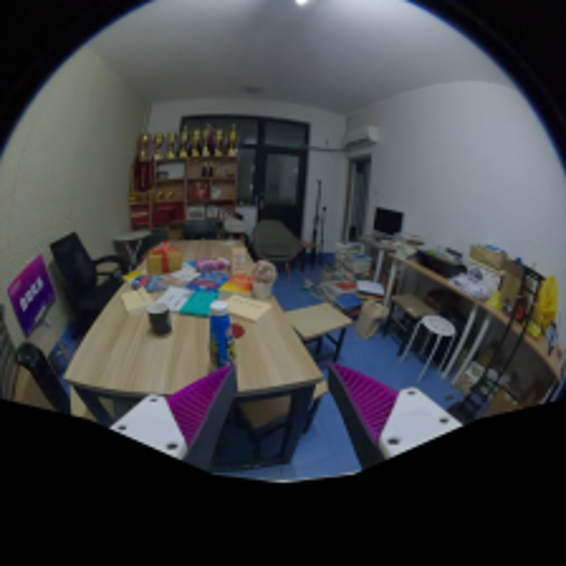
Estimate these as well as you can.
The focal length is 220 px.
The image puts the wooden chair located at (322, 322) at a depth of 1.41 metres.
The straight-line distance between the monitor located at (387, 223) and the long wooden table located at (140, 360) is 3.09 metres.
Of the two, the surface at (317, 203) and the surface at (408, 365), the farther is the surface at (317, 203).
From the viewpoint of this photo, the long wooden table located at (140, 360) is 0.52 metres away.
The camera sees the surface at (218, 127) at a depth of 3.00 metres.
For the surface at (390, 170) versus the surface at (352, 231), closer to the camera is the surface at (390, 170).
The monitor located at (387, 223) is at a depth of 2.75 metres.
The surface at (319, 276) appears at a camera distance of 3.59 metres.
